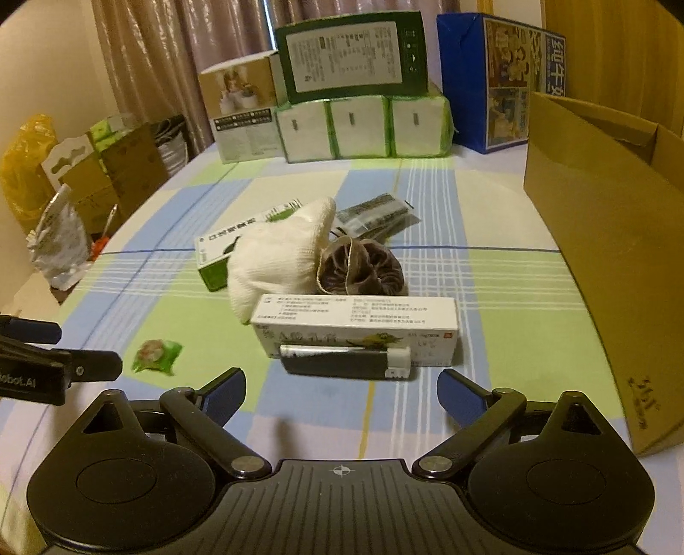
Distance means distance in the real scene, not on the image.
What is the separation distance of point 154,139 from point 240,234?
127.3 centimetres

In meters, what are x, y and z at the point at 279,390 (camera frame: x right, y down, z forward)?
(-0.040, 0.062, 0.200)

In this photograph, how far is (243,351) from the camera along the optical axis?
227mm

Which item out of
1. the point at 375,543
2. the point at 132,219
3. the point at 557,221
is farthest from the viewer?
the point at 132,219

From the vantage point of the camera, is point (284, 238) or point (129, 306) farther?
point (129, 306)

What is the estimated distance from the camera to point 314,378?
204 mm

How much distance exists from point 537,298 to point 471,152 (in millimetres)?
310

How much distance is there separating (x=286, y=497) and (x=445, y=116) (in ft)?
1.52

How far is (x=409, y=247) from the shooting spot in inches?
11.31

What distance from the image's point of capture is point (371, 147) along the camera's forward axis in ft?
1.42

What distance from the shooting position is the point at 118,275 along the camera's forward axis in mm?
331

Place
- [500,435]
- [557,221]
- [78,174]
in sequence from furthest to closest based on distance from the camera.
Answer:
[78,174] → [557,221] → [500,435]

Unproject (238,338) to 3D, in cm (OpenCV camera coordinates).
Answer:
(-7.9, 3.3, 23.7)

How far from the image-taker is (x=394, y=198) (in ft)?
1.02

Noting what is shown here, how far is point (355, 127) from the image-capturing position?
416 mm

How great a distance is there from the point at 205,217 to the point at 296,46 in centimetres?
27.1

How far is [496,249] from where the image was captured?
0.27 m

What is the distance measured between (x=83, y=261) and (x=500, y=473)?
3.980 feet

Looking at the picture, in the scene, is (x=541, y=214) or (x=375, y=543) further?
(x=541, y=214)

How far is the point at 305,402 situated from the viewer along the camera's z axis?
0.19m

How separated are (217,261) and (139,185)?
3.621 ft

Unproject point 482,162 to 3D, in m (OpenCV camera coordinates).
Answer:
(0.208, -0.196, 0.407)

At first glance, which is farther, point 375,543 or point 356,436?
point 356,436
